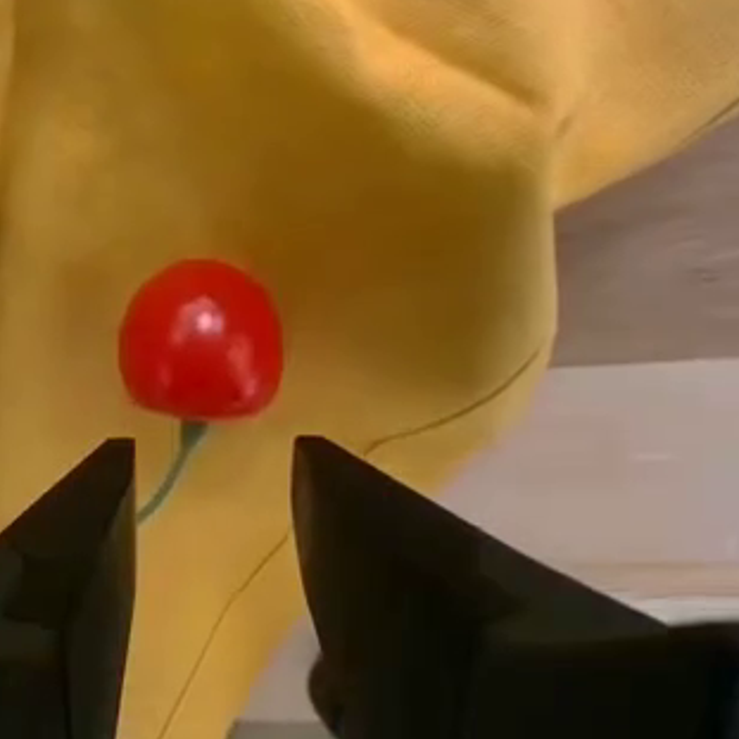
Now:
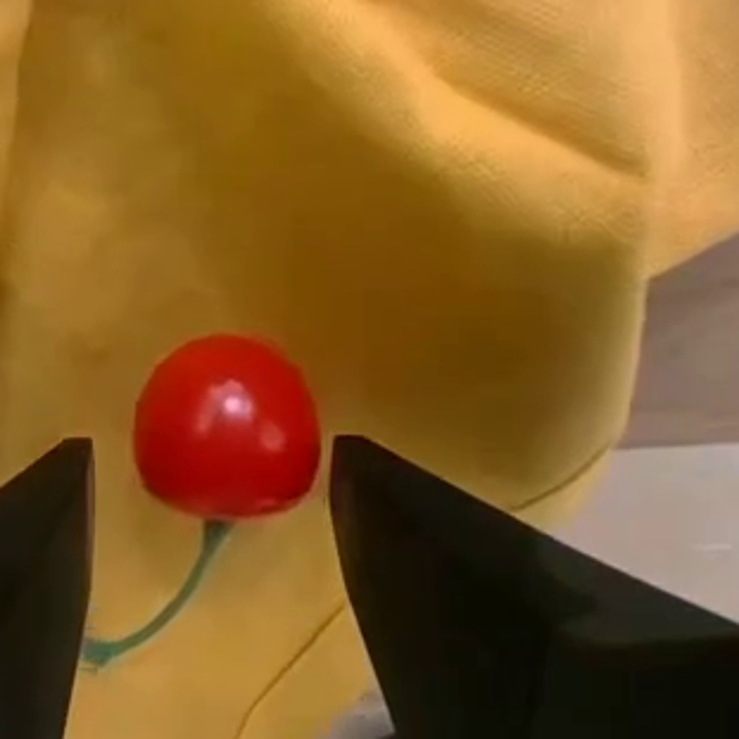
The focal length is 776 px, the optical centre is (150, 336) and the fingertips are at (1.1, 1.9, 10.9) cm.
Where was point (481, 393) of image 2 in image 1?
[422, 307]
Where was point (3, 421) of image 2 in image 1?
[2, 330]
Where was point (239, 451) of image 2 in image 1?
[212, 361]
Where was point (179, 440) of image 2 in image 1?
[158, 351]
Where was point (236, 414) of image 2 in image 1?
[208, 330]
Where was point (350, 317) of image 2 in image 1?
[308, 238]
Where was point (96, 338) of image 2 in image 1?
[84, 256]
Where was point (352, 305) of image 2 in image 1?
[310, 227]
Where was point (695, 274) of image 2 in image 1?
[613, 204]
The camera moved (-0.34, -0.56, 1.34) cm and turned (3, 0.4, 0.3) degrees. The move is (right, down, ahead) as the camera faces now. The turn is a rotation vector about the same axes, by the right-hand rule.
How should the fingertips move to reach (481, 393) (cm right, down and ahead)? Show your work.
Match in image 1: (422, 307)
Lens distortion: small
Without the rotation = (422, 307) rotated by (-3, -0.4, -0.3) degrees = (416, 346)
Disparity in x = 416 − 481 = -65 px
Pixels from centre = 416 − 150 = 266 px
Depth = (focal length × move right − pixels from centre × move ahead) / disparity = (776 × (-0.34) − 266 × 1.34) / (-65) = (-263.84 − 356.44) / (-65) = -620.28 / (-65) = 9.5 cm
Right of the camera = (x − centre x) × depth / focal length = (481 − 150) × 9.5 / 776 = 4.1 cm
Down from the camera = (y − centre y) × depth / focal length = (393 − 336) × 9.5 / 776 = 0.7 cm
Offset = (right, down, depth) − fingertips = (4.1, 0.7, 9.5) − (1.1, 1.9, 10.9) = (3.0, -1.2, -1.4) cm
Is that point where the fingertips would close? maybe
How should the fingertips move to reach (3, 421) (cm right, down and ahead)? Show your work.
Match in image 1: (2, 330)
Lens distortion: small
Without the rotation = (2, 330) rotated by (-3, -0.4, -0.3) degrees = (-4, 371)
Disparity in y = 371 − 421 = -50 px
Pixels from centre = 371 − 336 = 35 px
Depth = (focal length × move down − pixels from centre × move ahead) / disparity = (776 × (-0.56) − 35 × 1.34) / (-50) = (-434.56 − 46.9) / (-50) = -481.46 / (-50) = 9.6 cm
Right of the camera = (x − centre x) × depth / focal length = (3 − 150) × 9.6 / 776 = -1.8 cm
Down from the camera = (y − centre y) × depth / focal length = (421 − 336) × 9.6 / 776 = 1.1 cm
Offset = (right, down, depth) − fingertips = (-1.8, 1.1, 9.6) − (1.1, 1.9, 10.9) = (-2.9, -0.8, -1.3) cm
Is that point where the fingertips would close? maybe
